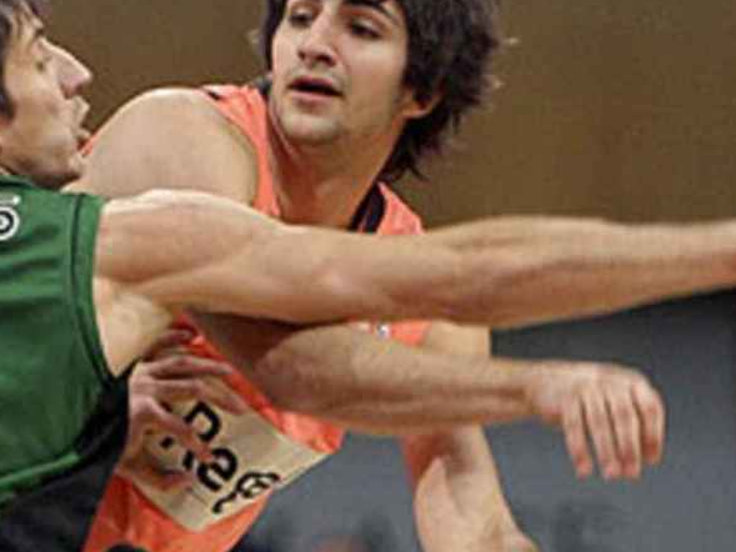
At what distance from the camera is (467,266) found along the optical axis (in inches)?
270

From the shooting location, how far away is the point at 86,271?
6629 mm

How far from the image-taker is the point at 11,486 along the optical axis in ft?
21.4

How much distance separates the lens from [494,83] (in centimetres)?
978

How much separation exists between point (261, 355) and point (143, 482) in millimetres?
1230

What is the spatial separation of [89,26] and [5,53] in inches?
406

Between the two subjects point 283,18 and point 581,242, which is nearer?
point 581,242

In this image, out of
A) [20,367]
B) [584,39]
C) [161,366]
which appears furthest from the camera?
[584,39]

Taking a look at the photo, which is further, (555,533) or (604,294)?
(555,533)

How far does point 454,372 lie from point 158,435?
1.20 m

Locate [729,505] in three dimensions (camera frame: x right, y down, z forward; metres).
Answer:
(1.40, 0.89, 18.76)

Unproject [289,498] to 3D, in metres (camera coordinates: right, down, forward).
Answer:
(-0.30, 0.84, 18.13)

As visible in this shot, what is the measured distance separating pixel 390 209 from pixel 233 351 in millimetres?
1794

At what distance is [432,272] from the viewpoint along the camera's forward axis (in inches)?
269

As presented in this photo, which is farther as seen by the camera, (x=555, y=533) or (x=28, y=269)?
(x=555, y=533)

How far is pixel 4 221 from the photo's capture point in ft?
22.1

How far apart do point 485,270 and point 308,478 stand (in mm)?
11537

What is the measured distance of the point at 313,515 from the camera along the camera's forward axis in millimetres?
18206

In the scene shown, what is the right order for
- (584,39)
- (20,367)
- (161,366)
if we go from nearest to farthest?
(20,367) < (161,366) < (584,39)

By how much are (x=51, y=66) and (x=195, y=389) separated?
1092 millimetres

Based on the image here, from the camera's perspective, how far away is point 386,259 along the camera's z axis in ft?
22.4

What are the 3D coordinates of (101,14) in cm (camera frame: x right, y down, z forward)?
(-96, -94, 1739)

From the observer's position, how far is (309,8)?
8982 mm
